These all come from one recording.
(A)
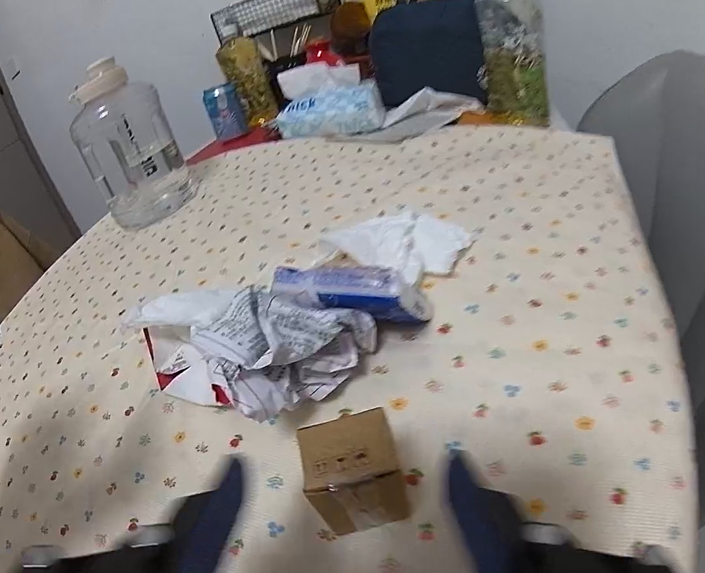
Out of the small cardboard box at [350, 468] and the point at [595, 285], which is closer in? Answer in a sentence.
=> The small cardboard box at [350, 468] is nearer.
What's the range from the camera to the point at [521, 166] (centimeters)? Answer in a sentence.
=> The depth is 35.7 centimetres.
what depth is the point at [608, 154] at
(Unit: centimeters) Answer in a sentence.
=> That's 36.9 centimetres.
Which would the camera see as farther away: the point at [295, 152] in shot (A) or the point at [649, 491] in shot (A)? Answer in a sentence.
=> That would be the point at [295, 152] in shot (A).
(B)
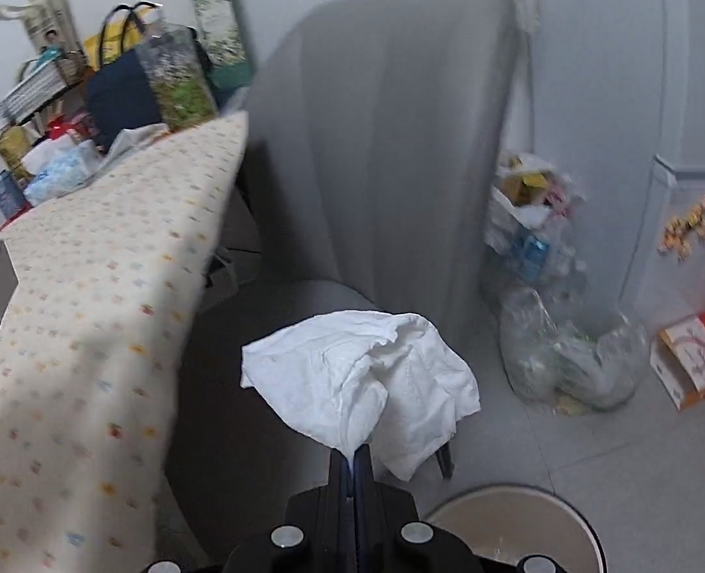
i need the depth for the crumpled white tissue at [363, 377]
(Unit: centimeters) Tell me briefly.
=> Estimated at 13.3 centimetres.
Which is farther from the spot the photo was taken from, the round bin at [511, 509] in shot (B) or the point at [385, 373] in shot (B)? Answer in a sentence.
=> The round bin at [511, 509] in shot (B) lies farther out.
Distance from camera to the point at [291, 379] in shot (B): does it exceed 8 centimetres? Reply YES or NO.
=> YES
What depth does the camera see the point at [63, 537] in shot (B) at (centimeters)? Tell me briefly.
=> Estimated at 11.8 centimetres.
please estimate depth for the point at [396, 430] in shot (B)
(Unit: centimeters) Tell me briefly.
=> Depth: 13.1 centimetres.
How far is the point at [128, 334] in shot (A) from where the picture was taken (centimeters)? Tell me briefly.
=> About 27.4 centimetres.
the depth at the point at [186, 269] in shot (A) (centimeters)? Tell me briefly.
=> About 33.0 centimetres from the camera.
